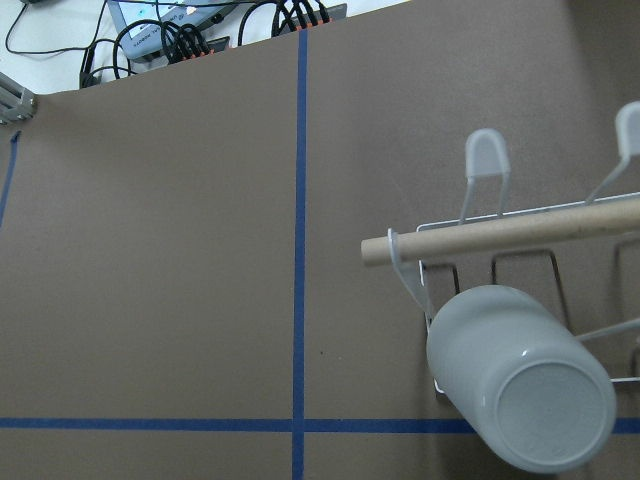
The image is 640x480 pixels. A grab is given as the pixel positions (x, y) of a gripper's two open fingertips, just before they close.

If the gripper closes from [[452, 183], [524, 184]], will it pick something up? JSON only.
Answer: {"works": true}

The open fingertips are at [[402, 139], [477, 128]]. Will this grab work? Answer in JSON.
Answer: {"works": false, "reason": "misses"}

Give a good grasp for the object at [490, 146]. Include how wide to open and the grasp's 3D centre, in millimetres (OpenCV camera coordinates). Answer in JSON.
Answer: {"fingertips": [[447, 179], [529, 177]], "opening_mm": 43, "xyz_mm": [91, -33, 254]}

